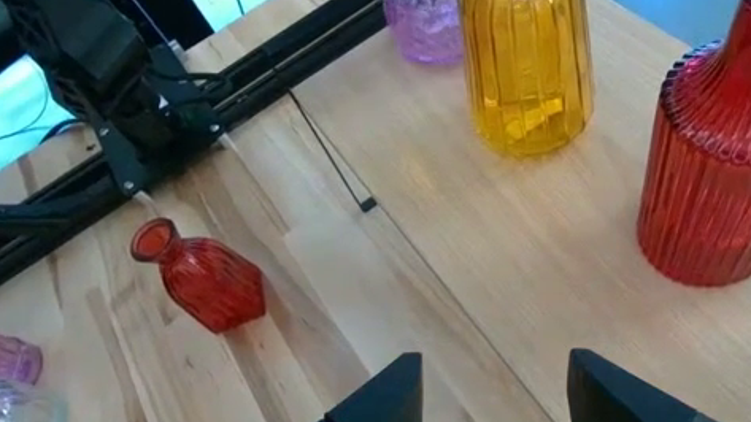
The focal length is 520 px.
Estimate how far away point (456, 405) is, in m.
0.381
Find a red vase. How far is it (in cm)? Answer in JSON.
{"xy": [748, 157], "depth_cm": 16.1}
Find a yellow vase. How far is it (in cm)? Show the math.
Location: (526, 70)
Endpoints: (468, 80), (590, 70)
Apparent span = √((590 - 468)² + (80 - 70)²) = 122 px
Actual span ≈ 5.8 cm
Depth = focal length × actual span / apparent span = 520 × 5.8 / 122 = 24.7 cm
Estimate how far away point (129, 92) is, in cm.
48.0
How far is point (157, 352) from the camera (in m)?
0.460
